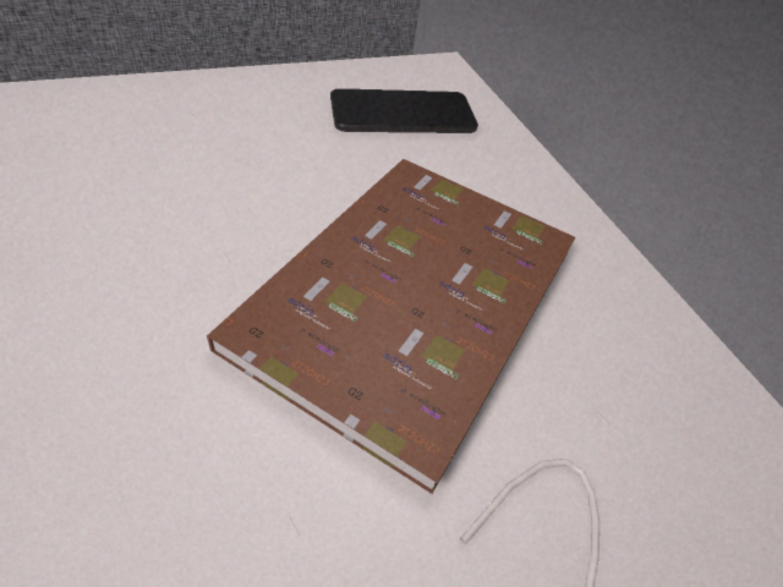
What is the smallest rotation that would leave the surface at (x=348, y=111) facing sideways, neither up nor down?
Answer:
90°
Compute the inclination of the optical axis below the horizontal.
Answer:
49°
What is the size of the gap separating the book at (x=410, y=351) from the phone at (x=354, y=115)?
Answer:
0.067 m
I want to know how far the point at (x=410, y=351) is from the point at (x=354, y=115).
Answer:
0.292 m
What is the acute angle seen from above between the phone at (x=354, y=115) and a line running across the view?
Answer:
9°
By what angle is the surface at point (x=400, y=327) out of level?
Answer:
0°
